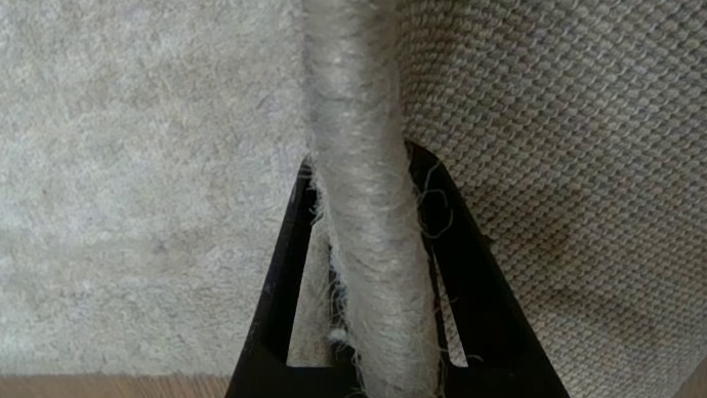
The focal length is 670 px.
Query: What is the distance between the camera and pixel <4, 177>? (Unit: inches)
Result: Maybe 12.7 inches.
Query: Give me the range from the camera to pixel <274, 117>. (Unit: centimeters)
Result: 27.8 centimeters from the camera.
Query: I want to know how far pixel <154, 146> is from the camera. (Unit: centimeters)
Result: The camera is 29.6 centimeters from pixel <154, 146>.
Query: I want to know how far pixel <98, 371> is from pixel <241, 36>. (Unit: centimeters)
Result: roughly 26.2 centimeters
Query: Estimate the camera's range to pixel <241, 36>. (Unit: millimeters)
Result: Approximately 257 millimeters.
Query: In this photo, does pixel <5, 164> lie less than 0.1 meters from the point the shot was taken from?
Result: No.
